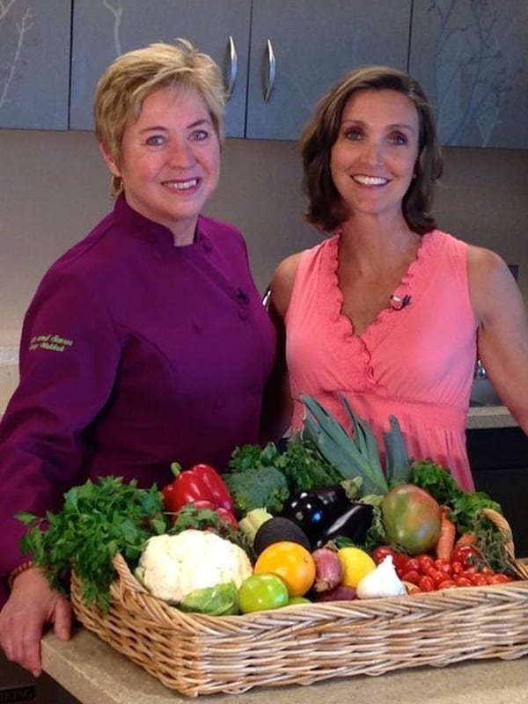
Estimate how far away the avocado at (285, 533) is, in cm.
183.7
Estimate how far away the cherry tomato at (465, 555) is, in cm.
190.7
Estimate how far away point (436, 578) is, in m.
1.852
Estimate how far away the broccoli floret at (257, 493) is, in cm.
196.4
